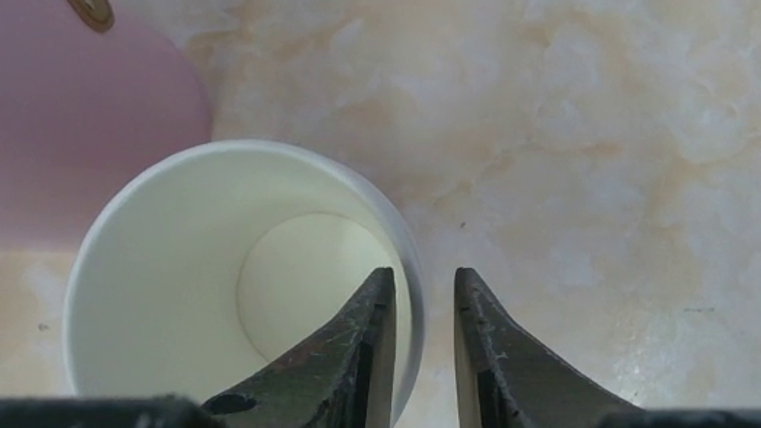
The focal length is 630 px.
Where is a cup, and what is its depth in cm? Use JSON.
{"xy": [242, 239], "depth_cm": 22.1}
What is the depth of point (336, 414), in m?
0.069
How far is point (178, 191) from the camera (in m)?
0.165
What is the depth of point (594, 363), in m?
0.262
